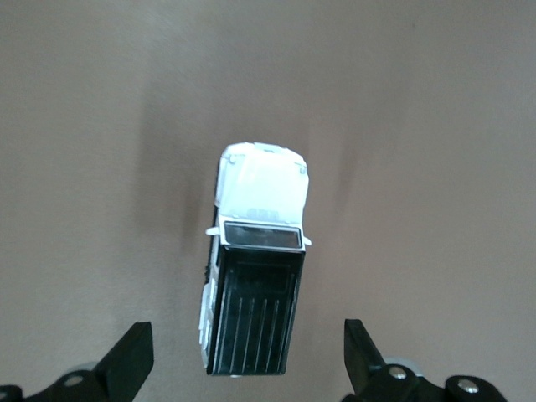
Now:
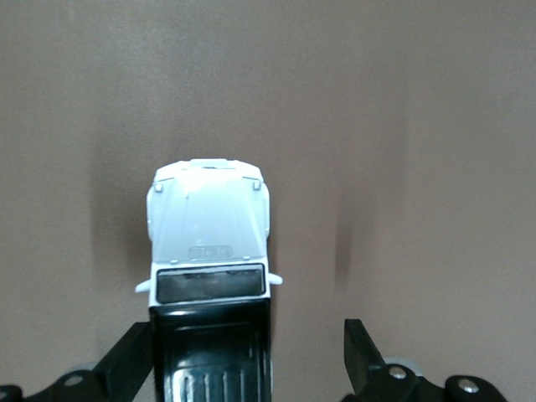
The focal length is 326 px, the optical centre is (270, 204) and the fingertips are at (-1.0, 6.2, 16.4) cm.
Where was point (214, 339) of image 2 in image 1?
[262, 274]
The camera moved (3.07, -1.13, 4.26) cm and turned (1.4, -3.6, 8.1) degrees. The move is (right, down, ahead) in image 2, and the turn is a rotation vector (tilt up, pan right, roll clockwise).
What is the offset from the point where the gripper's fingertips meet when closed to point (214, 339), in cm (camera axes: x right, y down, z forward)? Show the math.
Match in image 1: (262, 274)
Lens distortion: small
Without the rotation = (262, 274) rotated by (-1.4, 3.6, -8.1) degrees = (293, 281)
Parallax in x = 293 - 214 = 79 px
Pixels from centre = 293 - 270 = 23 px
Depth = (focal length · move right - pixels from centre · move ahead) / parallax = (326 · 3.07 - 23 · 4.26) / 79 = (1000.82 - 97.98) / 79 = 902.84 / 79 = 11.4 cm
Right of the camera = (x - centre x) · depth / focal length = (214 - 270) · 11.4 / 326 = -2.0 cm
Down from the camera = (y - centre y) · depth / focal length = (339 - 204) · 11.4 / 326 = 4.7 cm
Offset = (right, down, depth) - fingertips = (-2.0, 4.7, 11.4) - (-1.0, 6.2, 16.4) = (-1.0, -1.5, -5.0) cm
Between the fingers? no
